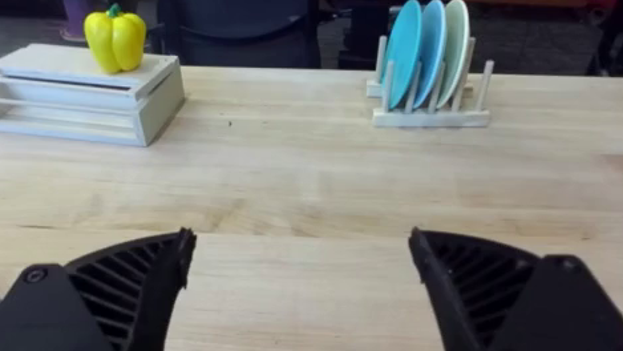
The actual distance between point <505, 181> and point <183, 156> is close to 12.3 inches.
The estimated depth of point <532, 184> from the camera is 18.3 inches.
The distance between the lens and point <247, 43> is 54.8 inches.
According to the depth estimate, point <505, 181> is 18.4 inches from the camera.
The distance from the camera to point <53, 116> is 20.0 inches.
